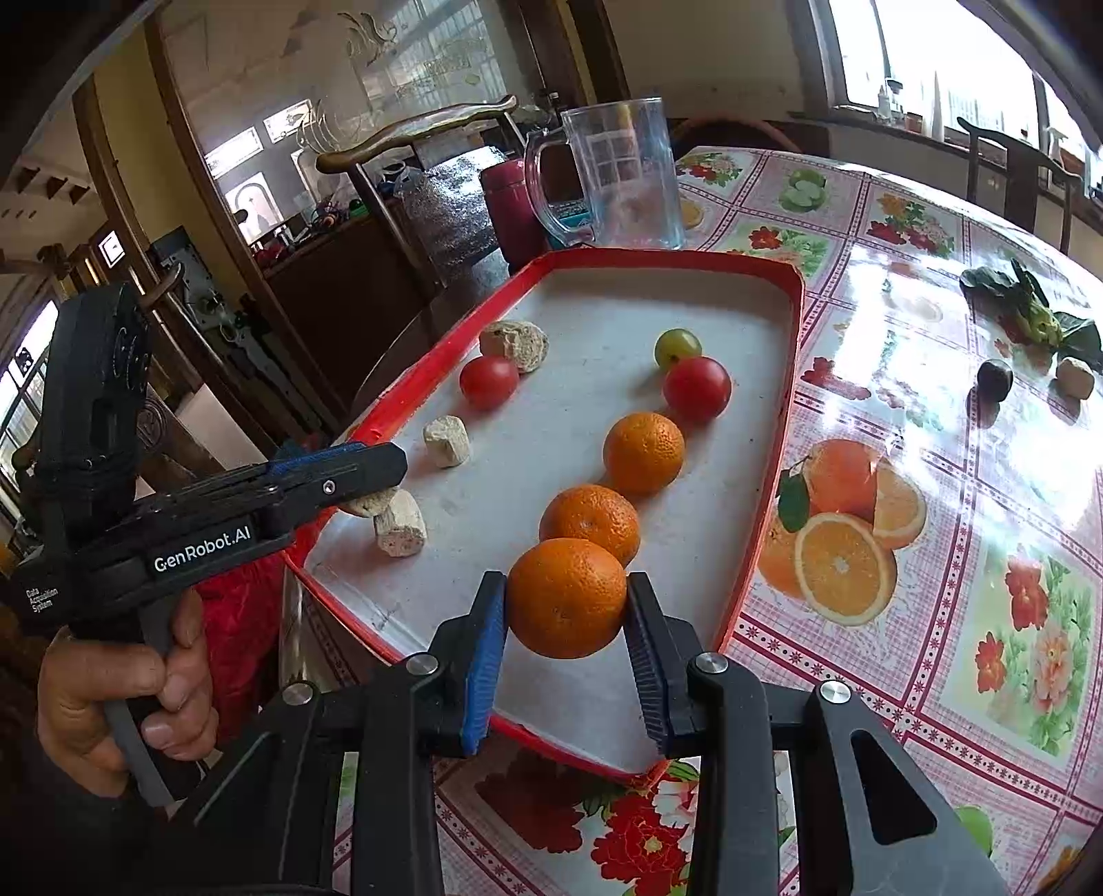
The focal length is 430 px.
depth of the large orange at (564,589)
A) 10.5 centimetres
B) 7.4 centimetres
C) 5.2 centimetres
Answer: A)
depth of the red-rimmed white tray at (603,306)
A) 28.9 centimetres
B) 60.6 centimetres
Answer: A)
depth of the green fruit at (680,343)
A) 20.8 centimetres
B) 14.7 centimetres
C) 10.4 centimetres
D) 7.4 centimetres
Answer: A)
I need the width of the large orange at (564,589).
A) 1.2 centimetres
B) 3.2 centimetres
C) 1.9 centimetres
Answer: B)
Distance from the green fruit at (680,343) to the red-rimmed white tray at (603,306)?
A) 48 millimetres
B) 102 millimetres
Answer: B)
